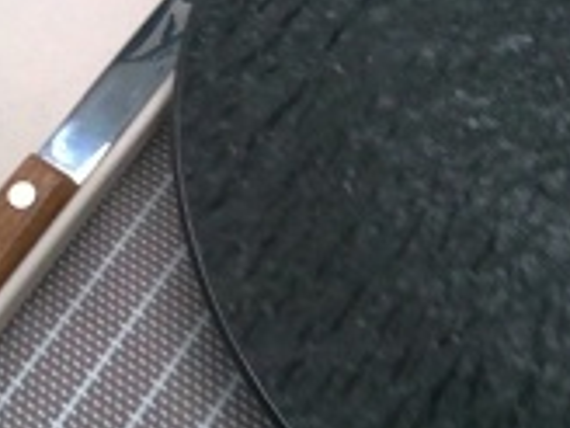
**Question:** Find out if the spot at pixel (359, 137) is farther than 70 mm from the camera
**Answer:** Yes.

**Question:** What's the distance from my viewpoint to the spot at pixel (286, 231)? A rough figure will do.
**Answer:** 147 mm.

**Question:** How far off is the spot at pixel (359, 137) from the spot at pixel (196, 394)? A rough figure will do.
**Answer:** 63 mm.

